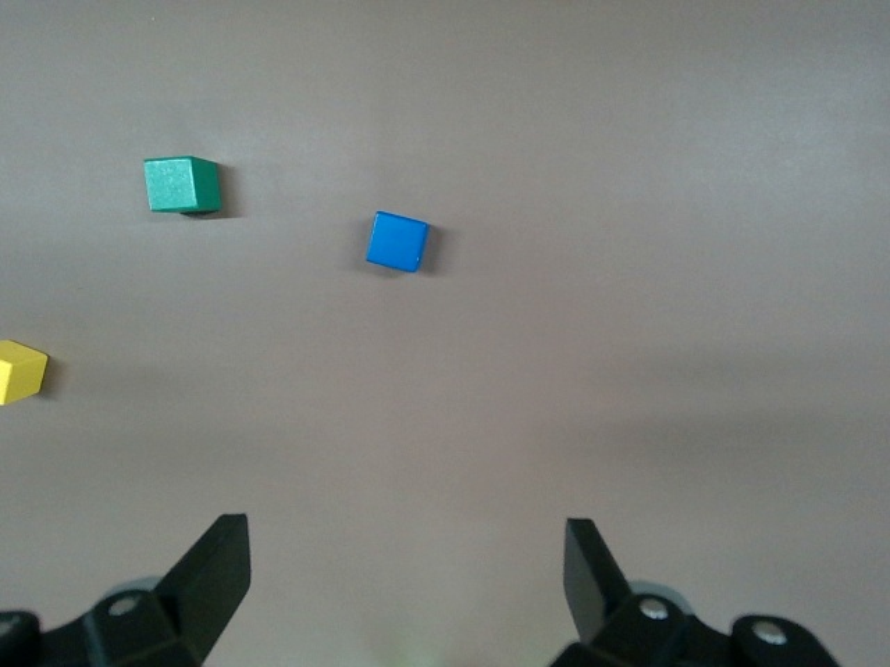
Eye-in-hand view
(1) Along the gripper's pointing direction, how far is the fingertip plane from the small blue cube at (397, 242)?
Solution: 361 mm
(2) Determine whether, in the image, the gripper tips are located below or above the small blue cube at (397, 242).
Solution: below
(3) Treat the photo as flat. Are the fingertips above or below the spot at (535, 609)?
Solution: above
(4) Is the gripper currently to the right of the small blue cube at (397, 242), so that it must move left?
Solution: yep
